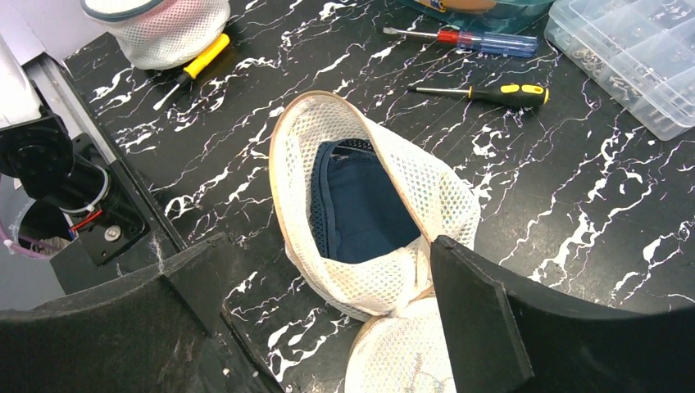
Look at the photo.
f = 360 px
I need to know: is the spot at 329,201 over 20 centimetres from the camera? Yes or no?

yes

Please tell me the depth of the spot at 149,161 as seen from the camera. [cm] Roughly is fine. Say it as you would aloud.

forty-five centimetres

Is the spot at 196,25 in front of the spot at 336,328, as seen from the camera? Yes or no?

no

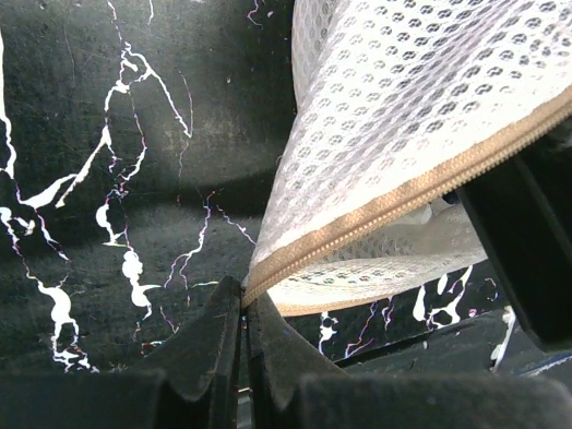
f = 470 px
I need to know: is the spot at 16,289 over 30 centimetres from the camera? Yes or no?

no

Please tell me the depth of the spot at 300,161 as seen from the camera. [cm] Roughly is fine. Say it as you would aloud.

twelve centimetres

Is the spot at 189,18 in front of the spot at 340,115, as seen from the camera? Yes or no?

no

